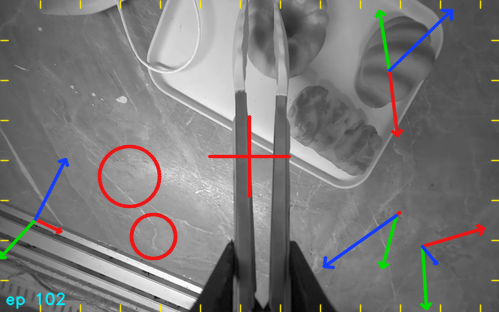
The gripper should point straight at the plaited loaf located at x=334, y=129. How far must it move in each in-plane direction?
Right: 0.079 meters, then up: 0.024 meters
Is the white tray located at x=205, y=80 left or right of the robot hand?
Left
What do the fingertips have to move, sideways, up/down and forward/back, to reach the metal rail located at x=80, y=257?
Left: 0.254 meters, then down: 0.151 meters, then forward: 0.100 meters
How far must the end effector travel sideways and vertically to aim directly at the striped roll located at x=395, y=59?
Right: 0.139 meters, then up: 0.085 meters
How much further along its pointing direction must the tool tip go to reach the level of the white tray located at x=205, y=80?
About 0.171 meters
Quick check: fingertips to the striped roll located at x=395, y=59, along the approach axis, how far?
About 0.135 meters
